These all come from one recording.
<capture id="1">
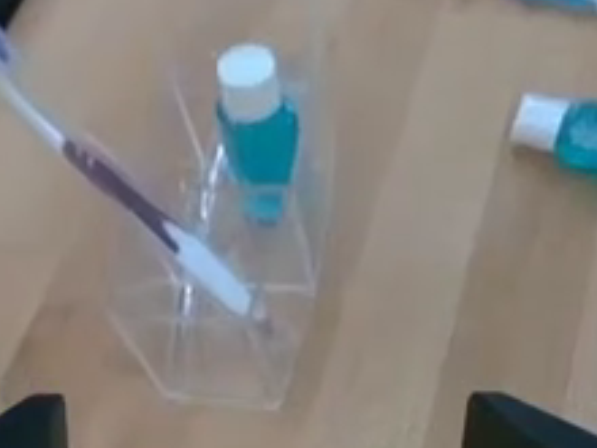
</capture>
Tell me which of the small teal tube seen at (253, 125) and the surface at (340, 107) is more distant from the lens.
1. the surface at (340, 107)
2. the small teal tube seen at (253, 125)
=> 1. the surface at (340, 107)
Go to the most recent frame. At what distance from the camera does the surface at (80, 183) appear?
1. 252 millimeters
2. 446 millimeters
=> 2. 446 millimeters
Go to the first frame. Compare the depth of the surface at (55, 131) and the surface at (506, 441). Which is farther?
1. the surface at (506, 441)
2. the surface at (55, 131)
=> 2. the surface at (55, 131)
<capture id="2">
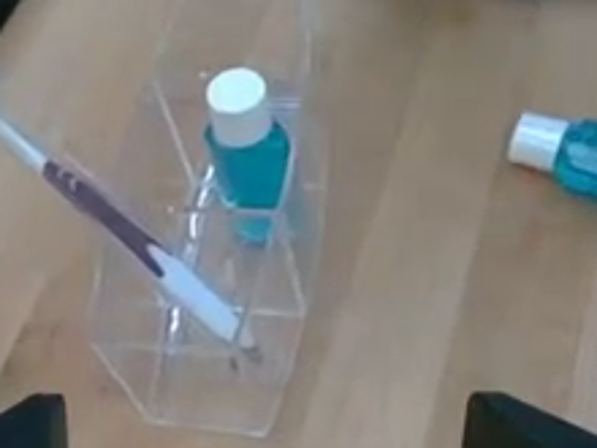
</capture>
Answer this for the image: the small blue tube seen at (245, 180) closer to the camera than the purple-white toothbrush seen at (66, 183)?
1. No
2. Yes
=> 1. No
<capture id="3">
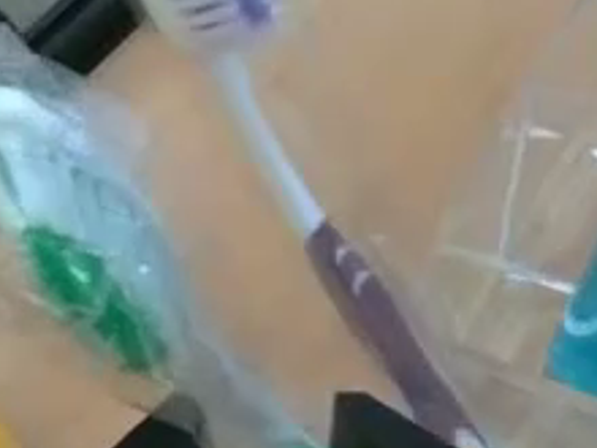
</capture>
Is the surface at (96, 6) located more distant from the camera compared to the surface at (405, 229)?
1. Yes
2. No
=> 1. Yes
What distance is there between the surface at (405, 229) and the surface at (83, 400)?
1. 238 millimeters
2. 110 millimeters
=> 2. 110 millimeters
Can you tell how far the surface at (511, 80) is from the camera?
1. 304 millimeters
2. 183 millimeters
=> 1. 304 millimeters
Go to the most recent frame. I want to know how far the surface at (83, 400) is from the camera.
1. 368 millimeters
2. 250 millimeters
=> 2. 250 millimeters
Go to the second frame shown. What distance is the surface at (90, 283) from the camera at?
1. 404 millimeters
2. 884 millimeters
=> 1. 404 millimeters
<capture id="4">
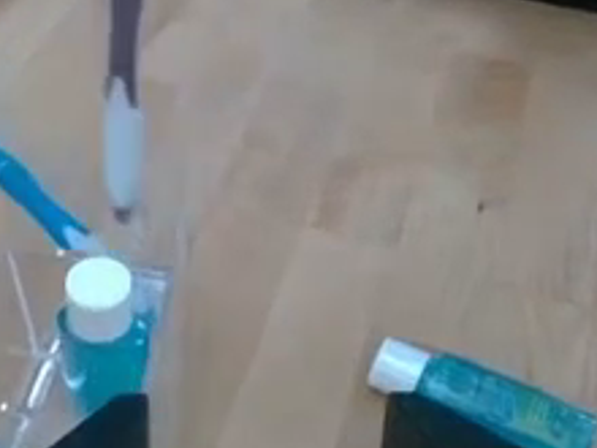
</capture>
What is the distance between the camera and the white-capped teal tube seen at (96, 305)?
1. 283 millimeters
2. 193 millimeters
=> 1. 283 millimeters
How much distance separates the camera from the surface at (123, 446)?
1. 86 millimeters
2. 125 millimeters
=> 1. 86 millimeters
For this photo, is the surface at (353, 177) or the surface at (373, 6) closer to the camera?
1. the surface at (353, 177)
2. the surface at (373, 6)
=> 1. the surface at (353, 177)
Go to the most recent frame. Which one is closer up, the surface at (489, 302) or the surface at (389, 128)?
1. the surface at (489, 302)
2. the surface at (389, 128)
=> 1. the surface at (489, 302)
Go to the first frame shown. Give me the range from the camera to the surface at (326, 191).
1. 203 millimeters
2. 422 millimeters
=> 2. 422 millimeters
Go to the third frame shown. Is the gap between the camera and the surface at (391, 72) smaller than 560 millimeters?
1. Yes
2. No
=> 1. Yes
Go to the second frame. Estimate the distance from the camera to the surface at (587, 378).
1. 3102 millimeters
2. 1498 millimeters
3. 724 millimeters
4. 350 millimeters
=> 4. 350 millimeters
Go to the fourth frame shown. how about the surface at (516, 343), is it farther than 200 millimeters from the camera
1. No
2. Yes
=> 2. Yes
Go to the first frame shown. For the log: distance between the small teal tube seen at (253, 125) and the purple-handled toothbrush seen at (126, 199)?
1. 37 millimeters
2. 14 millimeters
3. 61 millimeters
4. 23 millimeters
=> 3. 61 millimeters
